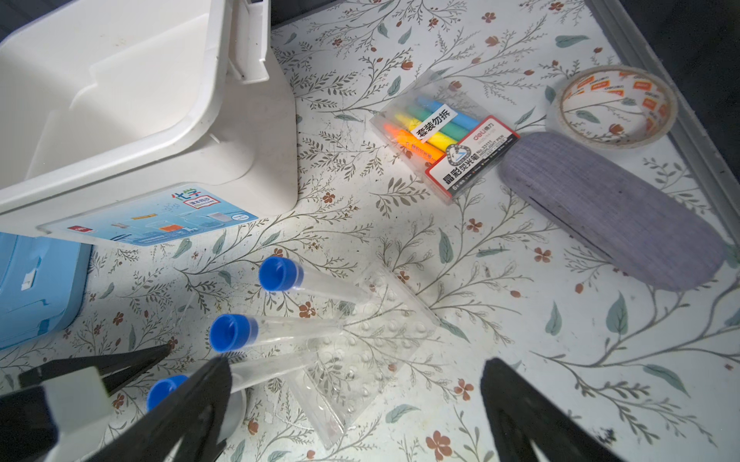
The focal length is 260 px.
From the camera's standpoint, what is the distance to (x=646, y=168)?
0.24 meters

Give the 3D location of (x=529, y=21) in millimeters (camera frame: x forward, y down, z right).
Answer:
(319, -235, 214)

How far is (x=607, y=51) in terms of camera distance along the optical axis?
28.0 cm

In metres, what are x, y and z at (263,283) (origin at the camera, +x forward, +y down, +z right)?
(0.123, 0.026, -0.044)

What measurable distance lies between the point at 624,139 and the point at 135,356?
0.48 m

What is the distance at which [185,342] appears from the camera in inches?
12.28

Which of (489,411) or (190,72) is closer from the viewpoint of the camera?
(489,411)

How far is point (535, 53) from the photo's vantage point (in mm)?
303

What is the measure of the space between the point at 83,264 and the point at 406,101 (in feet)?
1.70

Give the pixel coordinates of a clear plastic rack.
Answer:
(361, 339)

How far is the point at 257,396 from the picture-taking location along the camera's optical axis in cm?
27.0

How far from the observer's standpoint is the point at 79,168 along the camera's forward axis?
0.18m

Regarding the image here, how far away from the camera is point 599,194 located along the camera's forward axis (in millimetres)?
206

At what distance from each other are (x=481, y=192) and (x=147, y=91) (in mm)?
461

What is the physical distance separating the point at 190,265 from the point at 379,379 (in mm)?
276

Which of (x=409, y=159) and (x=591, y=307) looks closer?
(x=591, y=307)

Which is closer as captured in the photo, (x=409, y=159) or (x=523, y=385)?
(x=523, y=385)

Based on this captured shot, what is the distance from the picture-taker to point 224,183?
23.5 centimetres
